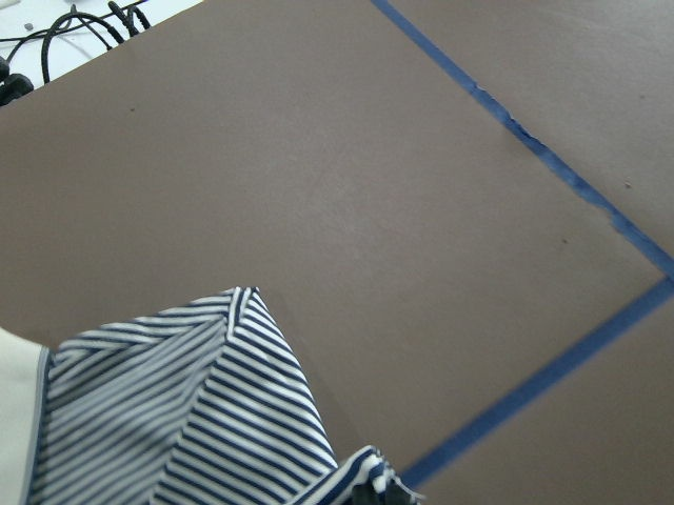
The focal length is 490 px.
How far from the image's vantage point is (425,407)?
255 millimetres

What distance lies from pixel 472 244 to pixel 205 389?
0.17 meters

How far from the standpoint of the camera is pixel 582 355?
0.26 meters

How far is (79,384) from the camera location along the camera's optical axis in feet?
0.93

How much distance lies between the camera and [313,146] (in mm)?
342

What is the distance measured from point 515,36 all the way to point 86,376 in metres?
0.37

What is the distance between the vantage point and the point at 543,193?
0.30 meters

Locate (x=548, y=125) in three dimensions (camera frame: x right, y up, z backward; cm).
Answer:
(14.0, 8.3, -32.4)

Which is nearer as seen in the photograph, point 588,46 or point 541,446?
point 541,446

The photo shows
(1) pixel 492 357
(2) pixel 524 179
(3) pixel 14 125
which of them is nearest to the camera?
(1) pixel 492 357

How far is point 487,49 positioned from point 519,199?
0.432 ft

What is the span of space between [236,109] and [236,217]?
0.312ft

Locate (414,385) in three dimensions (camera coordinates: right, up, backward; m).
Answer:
(0.041, -0.072, -0.261)

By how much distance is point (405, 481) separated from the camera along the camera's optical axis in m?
0.24

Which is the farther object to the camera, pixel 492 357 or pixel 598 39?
pixel 598 39

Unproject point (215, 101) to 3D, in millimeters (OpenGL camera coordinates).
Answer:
(-94, 115, -374)

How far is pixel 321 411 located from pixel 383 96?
0.734ft

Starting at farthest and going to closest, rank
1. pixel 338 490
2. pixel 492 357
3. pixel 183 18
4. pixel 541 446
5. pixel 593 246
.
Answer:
pixel 183 18 → pixel 593 246 → pixel 492 357 → pixel 541 446 → pixel 338 490

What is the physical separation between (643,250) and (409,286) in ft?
0.44

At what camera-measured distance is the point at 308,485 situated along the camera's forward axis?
232 millimetres

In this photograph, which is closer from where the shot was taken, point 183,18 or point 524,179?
point 524,179

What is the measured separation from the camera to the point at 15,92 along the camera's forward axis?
20.71 inches

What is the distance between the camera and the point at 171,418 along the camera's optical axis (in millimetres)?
268
